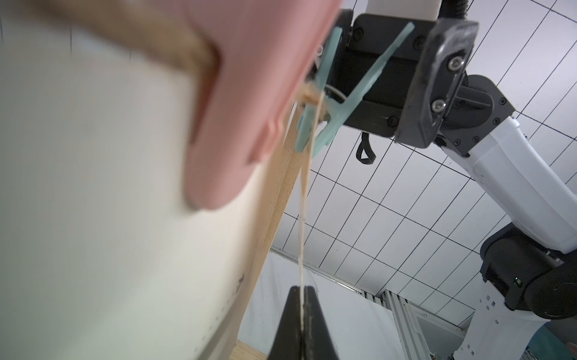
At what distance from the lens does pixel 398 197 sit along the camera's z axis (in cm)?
55.4

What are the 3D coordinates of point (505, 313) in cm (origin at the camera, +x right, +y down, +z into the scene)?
(30.9, 18.6, 29.8)

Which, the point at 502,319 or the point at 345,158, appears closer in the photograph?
the point at 502,319

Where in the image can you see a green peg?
(331, 103)

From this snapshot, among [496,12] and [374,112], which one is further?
[496,12]

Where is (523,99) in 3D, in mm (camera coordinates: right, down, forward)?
(499, -167, 443)

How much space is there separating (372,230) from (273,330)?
59.2cm

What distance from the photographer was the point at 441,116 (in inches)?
4.37

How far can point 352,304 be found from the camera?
0.563 meters

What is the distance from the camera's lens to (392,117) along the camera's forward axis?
0.132 meters

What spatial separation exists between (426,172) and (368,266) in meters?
0.322

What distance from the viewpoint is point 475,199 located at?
52.1cm

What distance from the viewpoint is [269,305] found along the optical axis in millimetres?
459

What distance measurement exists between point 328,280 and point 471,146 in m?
0.499

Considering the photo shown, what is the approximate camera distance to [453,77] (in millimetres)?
110

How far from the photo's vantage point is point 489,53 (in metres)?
0.426

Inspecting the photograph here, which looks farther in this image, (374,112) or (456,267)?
(456,267)

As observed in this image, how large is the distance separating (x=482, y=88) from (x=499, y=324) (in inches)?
13.28
